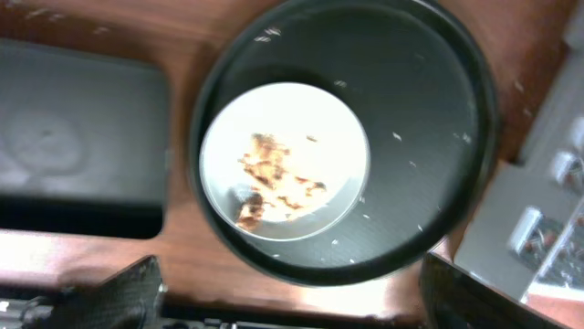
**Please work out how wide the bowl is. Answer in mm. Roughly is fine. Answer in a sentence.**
The real-world width of the bowl is close to 194 mm.

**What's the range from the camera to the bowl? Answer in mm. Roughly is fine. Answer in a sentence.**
Judging by eye, the bowl is 327 mm from the camera.

